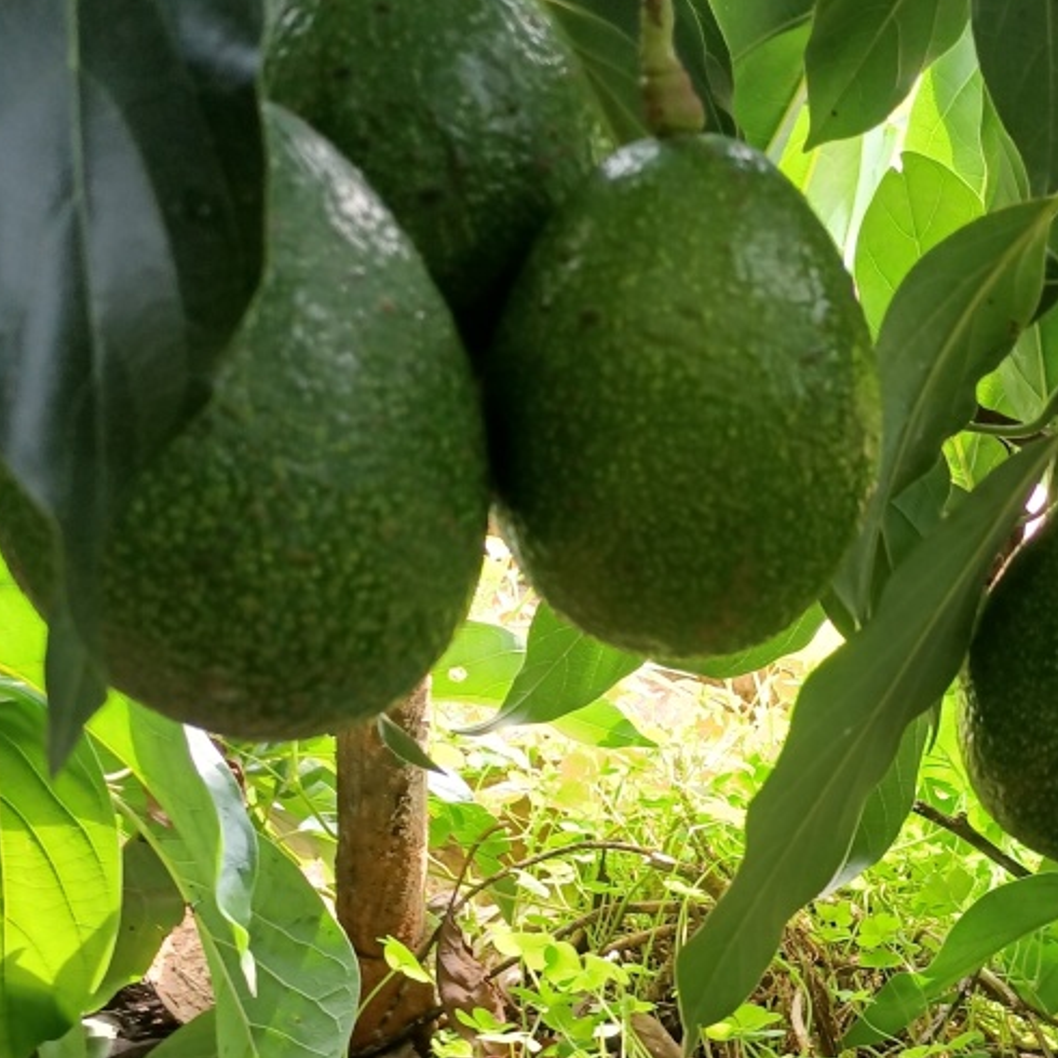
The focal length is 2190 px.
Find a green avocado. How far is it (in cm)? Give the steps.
Pixel: (301, 486)
Endpoints: (216, 730), (383, 206)
Apparent size = sqrt((383 - 216)^2 + (730 - 206)^2) = 550 px
Actual size ≈ 9.6 cm
Distance from the camera = focal length * actual size / apparent size = 2190 * 9.6 / 550 = 38.2 cm
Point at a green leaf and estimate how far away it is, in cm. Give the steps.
Pixel: (847, 741)
Endpoints: (687, 1031), (1037, 445)
Apparent size = sqrt((1037 - 687)^2 + (1031 - 445)^2) = 683 px
Actual size ≈ 17.0 cm
Distance from the camera = focal length * actual size / apparent size = 2190 * 17.0 / 683 = 54.5 cm
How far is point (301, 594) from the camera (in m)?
0.380
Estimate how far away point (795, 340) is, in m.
0.416
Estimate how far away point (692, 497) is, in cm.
40.8
